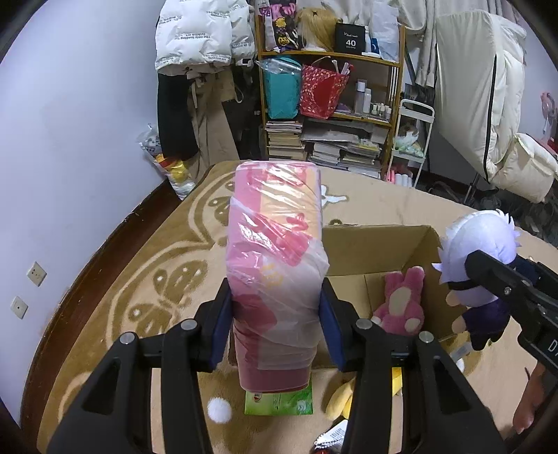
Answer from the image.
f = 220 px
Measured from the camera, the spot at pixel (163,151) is 94.5 centimetres away.
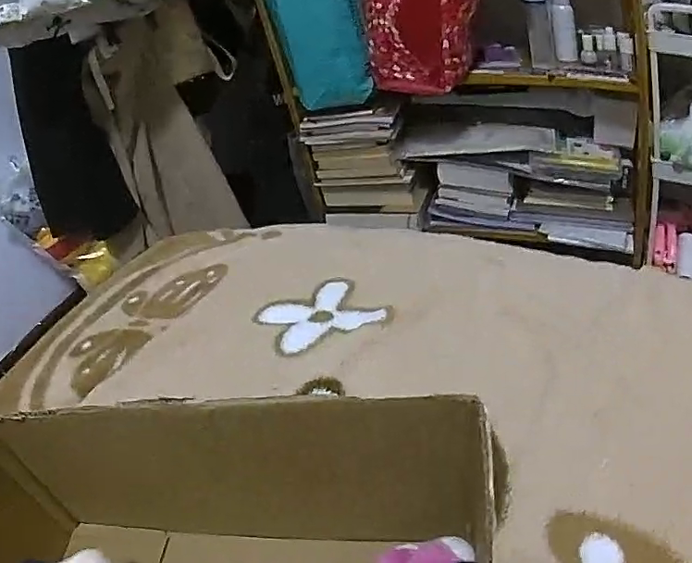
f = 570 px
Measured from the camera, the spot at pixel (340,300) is 46.7 centimetres away.
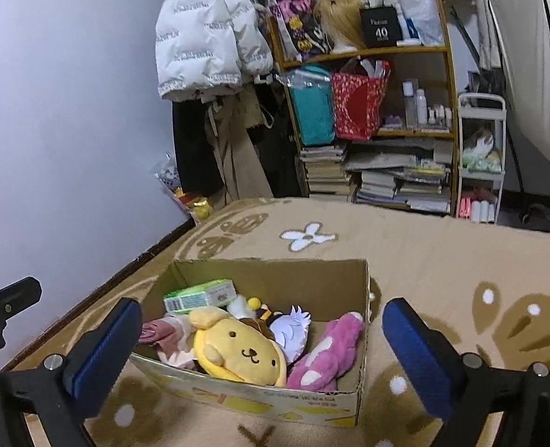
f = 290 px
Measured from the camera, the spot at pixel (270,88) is 127.7 centimetres away.
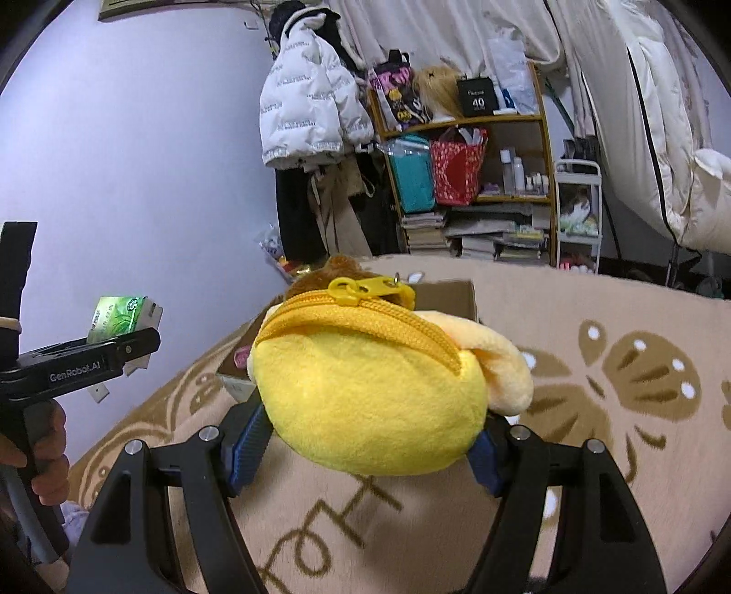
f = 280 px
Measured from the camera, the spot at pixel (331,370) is 7.4 centimetres away.
